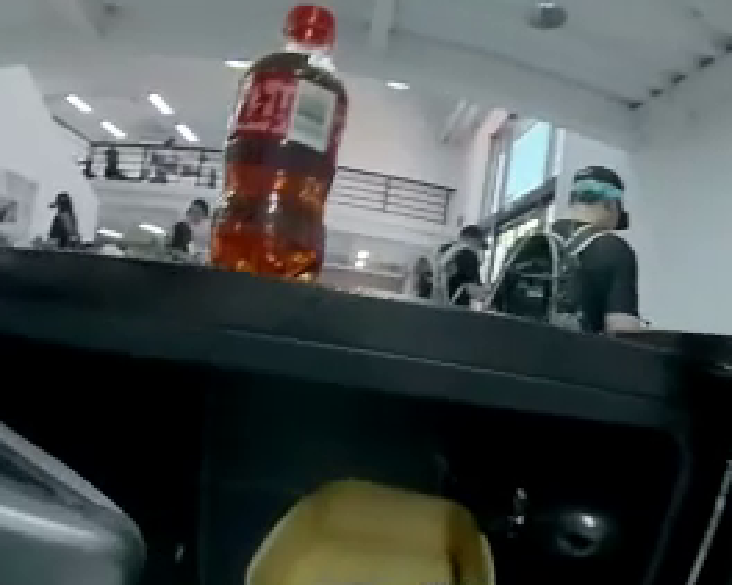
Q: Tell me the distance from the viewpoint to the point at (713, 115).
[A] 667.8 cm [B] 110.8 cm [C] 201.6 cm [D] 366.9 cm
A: [C]
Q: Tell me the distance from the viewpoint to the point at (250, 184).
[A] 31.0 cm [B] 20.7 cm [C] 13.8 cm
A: [B]
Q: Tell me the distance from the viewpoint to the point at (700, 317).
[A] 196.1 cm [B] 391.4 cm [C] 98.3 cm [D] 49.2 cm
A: [A]
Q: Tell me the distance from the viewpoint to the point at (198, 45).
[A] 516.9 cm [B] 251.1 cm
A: [B]
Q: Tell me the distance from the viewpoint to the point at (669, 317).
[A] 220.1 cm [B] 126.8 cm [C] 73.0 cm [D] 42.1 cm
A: [A]
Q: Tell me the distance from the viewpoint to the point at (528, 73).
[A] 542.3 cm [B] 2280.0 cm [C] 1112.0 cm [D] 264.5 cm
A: [D]
